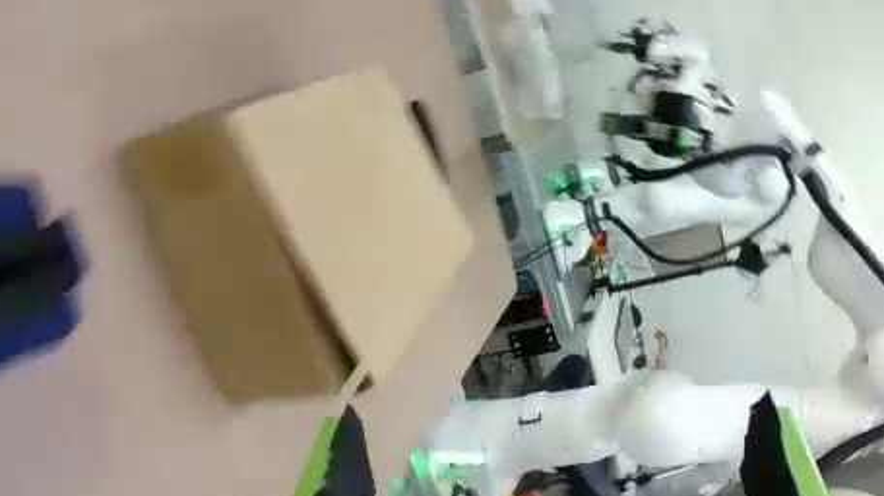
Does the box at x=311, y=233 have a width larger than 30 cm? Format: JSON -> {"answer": false}
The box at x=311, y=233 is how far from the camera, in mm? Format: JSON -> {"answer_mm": 406}
